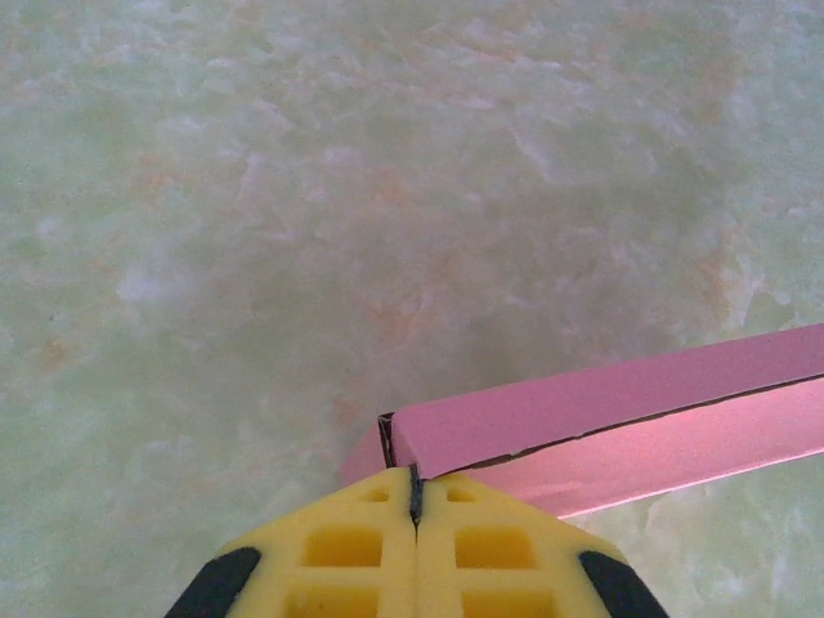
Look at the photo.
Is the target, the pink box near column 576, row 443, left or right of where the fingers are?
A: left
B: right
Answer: B
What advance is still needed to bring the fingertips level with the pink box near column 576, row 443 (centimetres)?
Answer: 1.1 cm.
